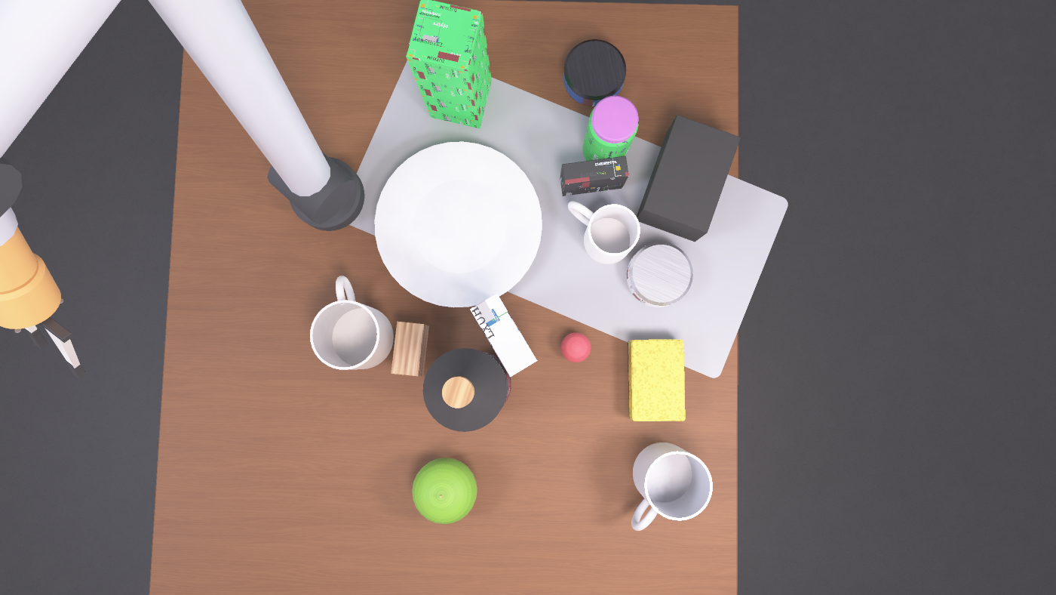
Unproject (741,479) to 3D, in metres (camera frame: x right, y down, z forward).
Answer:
(0.523, 0.443, 1.929)

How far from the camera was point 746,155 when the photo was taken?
199.6cm

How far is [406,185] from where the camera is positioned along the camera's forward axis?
3.525ft

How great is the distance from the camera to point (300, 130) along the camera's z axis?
806 millimetres

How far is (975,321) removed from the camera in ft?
6.429

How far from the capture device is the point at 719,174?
101.0 centimetres

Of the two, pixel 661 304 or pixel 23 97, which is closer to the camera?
pixel 23 97

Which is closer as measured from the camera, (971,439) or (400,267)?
(400,267)

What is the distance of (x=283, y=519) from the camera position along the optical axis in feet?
3.453

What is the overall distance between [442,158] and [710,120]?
376mm

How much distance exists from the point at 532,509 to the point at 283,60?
2.321 ft

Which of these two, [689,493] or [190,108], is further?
[190,108]

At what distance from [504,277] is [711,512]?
1.368 feet

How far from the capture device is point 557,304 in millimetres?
1075

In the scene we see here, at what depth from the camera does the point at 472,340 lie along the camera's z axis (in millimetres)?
1072

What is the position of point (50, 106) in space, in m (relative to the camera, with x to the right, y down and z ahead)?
(-1.219, -0.488, 2.012)

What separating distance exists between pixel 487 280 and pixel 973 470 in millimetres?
1500

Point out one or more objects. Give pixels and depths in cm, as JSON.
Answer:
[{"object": "block", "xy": [409, 349], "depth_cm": 101.9}, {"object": "mug", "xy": [670, 484], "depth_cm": 105.1}]
